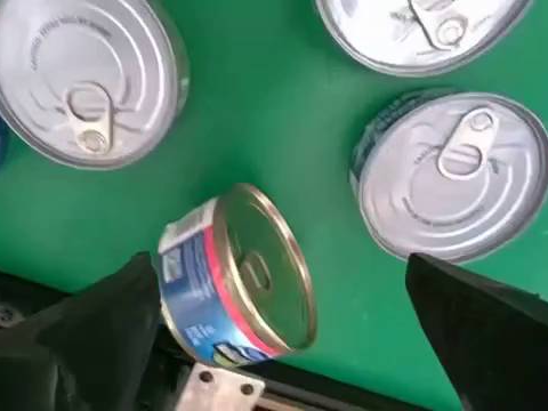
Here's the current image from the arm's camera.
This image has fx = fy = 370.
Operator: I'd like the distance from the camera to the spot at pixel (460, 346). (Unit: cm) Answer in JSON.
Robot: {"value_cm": 8.6}
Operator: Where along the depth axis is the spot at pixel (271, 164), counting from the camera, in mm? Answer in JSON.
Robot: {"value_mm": 208}
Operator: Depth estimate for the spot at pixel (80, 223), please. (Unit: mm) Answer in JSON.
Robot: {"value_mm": 225}
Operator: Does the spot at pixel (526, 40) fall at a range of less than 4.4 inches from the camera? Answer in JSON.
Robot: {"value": false}
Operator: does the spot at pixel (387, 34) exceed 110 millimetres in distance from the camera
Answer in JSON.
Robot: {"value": true}
